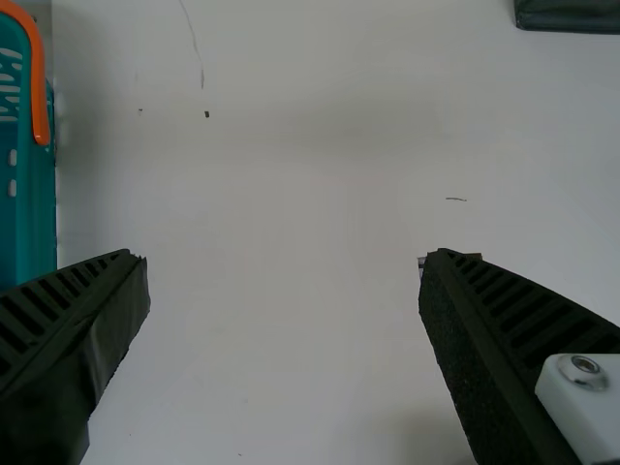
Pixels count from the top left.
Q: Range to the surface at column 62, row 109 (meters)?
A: about 0.325 meters
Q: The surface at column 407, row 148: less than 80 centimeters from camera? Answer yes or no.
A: yes
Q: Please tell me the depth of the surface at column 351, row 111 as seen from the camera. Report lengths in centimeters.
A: about 37.8 centimeters
